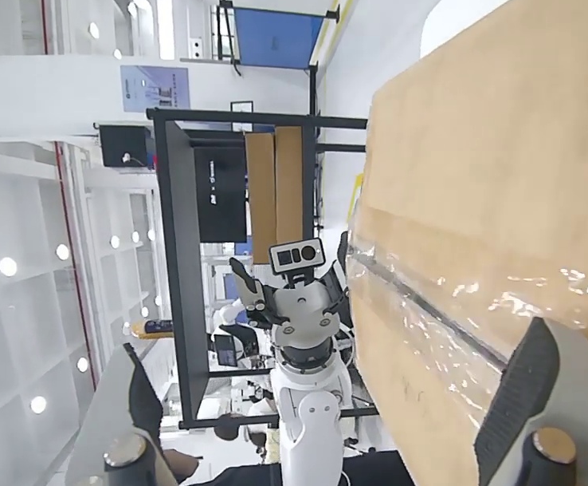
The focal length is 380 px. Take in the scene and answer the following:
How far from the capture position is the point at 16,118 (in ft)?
12.662

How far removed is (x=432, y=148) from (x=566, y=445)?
0.575 ft

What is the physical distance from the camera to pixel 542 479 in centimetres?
6.0

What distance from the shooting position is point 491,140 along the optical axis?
6.16 inches

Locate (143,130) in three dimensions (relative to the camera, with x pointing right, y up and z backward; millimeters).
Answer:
(-1332, 963, -3806)

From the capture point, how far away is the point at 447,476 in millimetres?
183

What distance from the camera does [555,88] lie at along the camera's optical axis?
121 mm

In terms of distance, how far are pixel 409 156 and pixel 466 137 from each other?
6.7 cm

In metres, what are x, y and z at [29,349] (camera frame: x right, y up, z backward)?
(-3.134, -1.295, -4.838)

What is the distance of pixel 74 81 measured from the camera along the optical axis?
3830 mm

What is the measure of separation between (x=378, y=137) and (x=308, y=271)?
0.200 meters

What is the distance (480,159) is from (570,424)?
12.3 centimetres

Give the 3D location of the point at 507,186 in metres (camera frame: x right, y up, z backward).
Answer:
(0.082, 0.021, -0.144)

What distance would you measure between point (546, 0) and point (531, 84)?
0.026 metres

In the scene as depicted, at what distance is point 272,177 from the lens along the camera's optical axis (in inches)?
36.44

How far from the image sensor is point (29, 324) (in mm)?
4917

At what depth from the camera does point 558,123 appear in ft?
0.392
